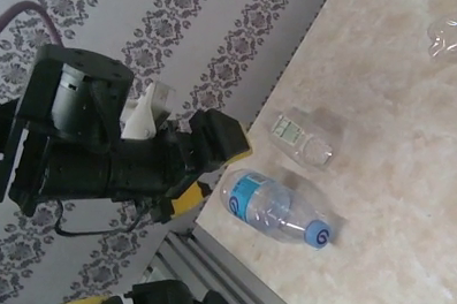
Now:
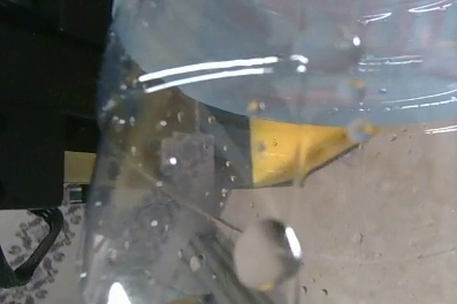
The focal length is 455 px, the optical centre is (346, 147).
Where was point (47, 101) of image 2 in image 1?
moved
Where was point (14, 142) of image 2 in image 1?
moved
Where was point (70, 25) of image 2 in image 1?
moved
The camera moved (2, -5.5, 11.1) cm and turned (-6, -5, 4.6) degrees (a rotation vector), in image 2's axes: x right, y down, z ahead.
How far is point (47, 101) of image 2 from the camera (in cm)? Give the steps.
Match in image 1: it moved, so can't triangulate
Estimated depth ≈ 12.1 cm
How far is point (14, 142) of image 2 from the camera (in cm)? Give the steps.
Match in image 1: it moved, so can't triangulate
Estimated depth ≈ 11.2 cm
